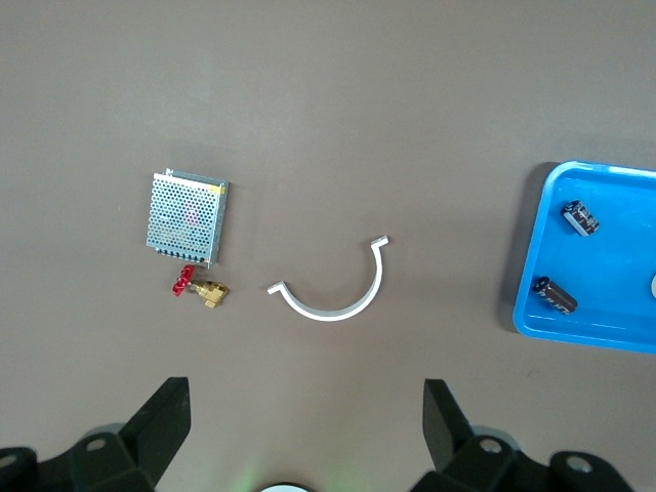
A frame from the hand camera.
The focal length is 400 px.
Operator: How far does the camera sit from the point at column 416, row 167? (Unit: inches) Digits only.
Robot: 22.9
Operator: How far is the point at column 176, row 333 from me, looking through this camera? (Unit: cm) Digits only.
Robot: 65.6
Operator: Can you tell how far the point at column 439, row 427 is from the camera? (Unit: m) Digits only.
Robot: 0.126
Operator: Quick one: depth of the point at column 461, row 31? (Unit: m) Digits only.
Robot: 0.541
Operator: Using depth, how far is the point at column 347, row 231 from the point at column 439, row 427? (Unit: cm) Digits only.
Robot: 48.8
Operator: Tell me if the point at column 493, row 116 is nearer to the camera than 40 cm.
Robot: no
